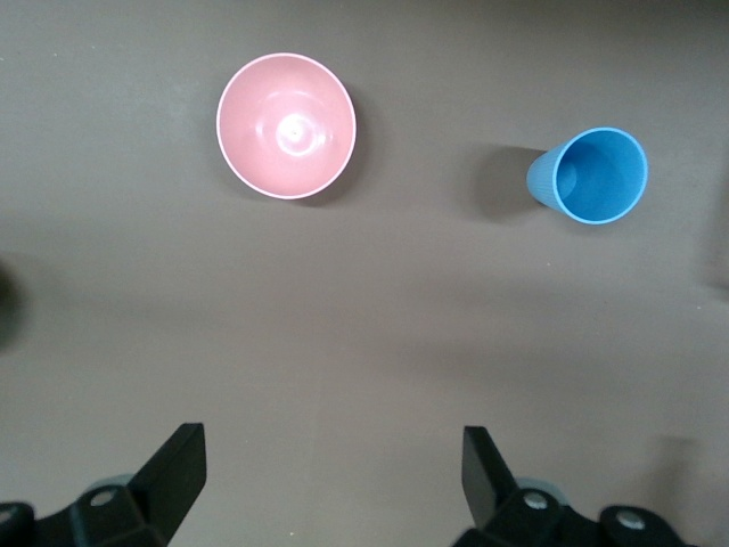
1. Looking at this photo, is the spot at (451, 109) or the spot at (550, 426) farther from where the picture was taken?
The spot at (550, 426) is deeper.
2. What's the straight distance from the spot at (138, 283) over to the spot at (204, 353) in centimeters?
approx 11.3 cm
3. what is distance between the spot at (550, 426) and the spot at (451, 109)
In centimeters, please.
Roughly 39.8 cm in a straight line.
